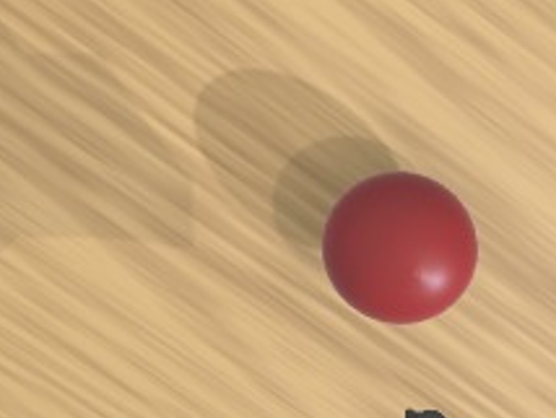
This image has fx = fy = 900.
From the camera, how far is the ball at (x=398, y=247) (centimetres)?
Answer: I'd say 19.2 cm.
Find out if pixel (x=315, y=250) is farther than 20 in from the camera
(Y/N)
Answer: N
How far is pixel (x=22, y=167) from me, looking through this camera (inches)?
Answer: Looks like 8.4 in.
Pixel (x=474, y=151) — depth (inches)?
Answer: About 8.8 in.
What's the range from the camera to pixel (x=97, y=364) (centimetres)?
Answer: I'd say 23.0 cm.
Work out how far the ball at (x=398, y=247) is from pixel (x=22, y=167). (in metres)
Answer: 0.092 m or so.
